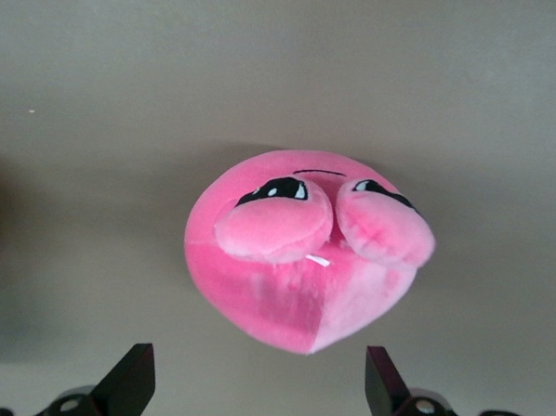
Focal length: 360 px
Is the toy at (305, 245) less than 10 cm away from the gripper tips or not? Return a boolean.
true

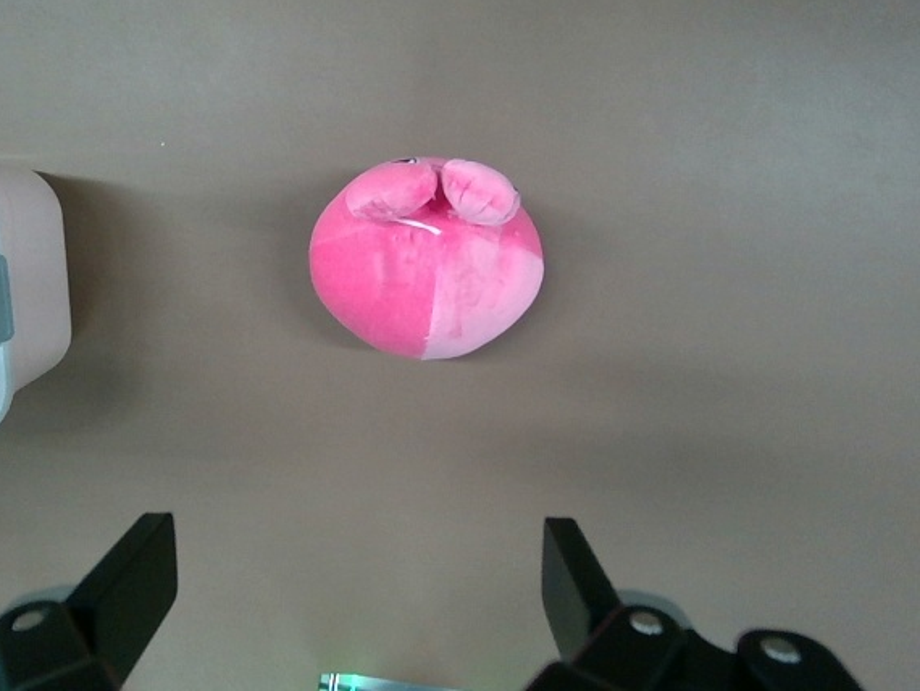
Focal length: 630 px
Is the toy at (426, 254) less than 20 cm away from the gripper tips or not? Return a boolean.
false

